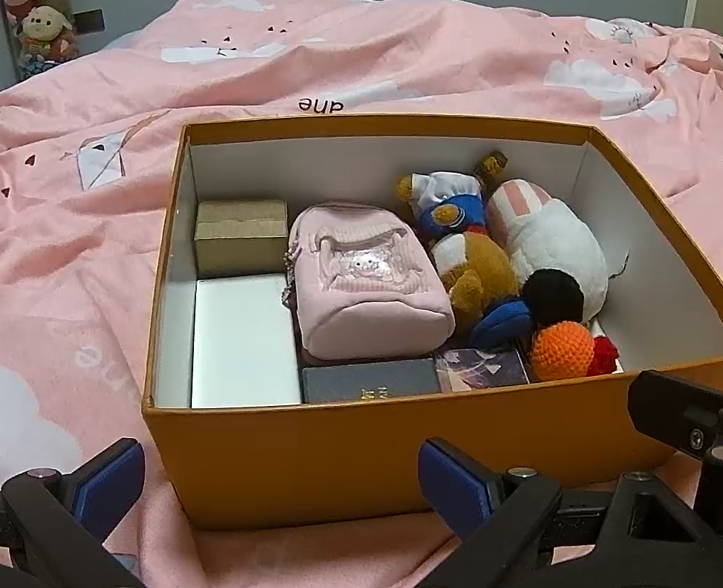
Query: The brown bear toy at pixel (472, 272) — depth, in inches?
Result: 12.4 in.
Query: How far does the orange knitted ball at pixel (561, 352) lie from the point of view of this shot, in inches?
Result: 12.0 in.
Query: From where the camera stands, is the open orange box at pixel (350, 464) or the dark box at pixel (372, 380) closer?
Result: The open orange box.
